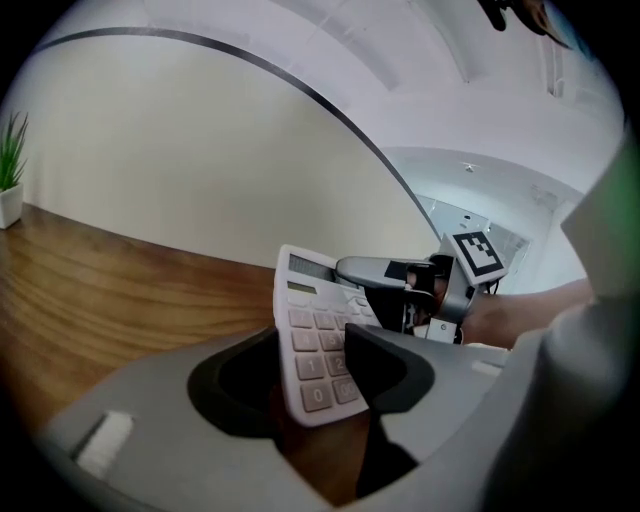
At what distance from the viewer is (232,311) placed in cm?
12.9

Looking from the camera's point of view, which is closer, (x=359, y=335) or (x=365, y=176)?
(x=359, y=335)

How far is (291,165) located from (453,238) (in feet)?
0.698

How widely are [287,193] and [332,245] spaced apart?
12.8 cm

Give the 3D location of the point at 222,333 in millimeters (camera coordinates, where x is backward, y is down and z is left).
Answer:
(-104, 66, 79)

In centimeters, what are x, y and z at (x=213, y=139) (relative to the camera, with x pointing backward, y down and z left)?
(-12.7, -13.2, 12.0)

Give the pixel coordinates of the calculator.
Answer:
[317,335]

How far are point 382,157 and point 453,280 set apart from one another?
248mm

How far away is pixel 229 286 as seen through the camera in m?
0.156

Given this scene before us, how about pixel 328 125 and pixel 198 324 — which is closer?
pixel 198 324

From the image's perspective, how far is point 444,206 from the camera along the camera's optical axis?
8.402ft

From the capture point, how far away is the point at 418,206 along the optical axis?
367 mm

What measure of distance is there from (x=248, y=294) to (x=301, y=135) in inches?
8.43

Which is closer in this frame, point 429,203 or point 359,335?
point 359,335

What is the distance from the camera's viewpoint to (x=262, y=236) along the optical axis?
0.211m

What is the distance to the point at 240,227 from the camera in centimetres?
19.1

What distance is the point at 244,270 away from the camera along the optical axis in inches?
7.78

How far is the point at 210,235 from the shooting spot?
17.5cm
